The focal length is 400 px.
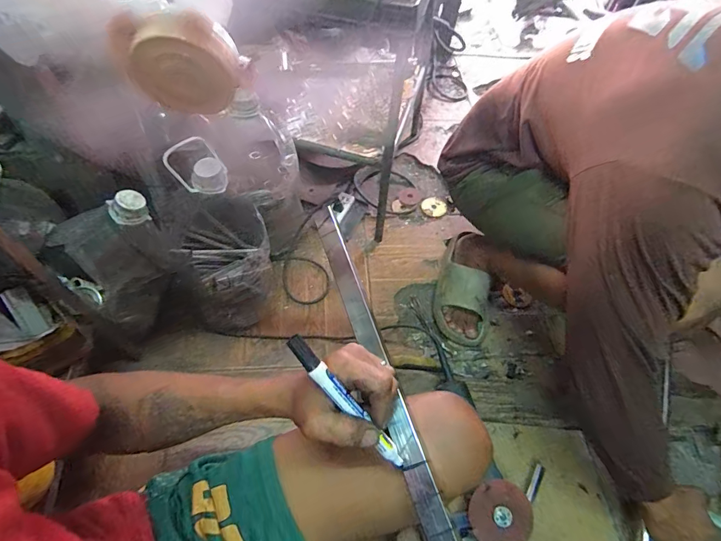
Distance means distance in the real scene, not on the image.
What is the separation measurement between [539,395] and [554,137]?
51.4 centimetres

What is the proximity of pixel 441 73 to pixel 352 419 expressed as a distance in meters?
1.473

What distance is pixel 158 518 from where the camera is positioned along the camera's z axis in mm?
395

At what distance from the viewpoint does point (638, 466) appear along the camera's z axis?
28.12 inches

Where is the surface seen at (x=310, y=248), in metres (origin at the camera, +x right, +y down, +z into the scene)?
(-0.125, -0.056, 1.000)

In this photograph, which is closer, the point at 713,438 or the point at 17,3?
the point at 17,3

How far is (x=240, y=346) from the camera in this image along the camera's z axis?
850mm

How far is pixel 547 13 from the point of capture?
180.3 centimetres

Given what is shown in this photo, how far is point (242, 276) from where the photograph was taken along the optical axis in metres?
0.735

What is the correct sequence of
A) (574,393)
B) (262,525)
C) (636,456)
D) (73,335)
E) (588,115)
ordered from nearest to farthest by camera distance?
(262,525) < (588,115) < (73,335) < (636,456) < (574,393)

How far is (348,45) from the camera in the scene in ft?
3.277

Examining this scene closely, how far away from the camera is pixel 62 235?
0.622 meters

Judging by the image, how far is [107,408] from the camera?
0.373m

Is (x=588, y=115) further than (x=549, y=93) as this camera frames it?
No

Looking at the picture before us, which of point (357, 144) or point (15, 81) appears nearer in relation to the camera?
point (15, 81)

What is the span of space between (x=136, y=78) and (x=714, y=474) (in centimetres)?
115.1

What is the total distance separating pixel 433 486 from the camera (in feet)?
1.174

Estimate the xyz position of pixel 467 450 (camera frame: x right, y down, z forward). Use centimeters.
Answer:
(11.0, 18.4, 40.7)

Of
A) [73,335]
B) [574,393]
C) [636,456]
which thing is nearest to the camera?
[73,335]

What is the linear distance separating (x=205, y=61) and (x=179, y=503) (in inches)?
16.47

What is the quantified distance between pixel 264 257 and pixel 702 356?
104.5 cm

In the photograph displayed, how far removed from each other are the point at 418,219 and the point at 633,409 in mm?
629

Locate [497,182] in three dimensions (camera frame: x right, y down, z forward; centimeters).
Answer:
(24.8, -16.0, 72.0)
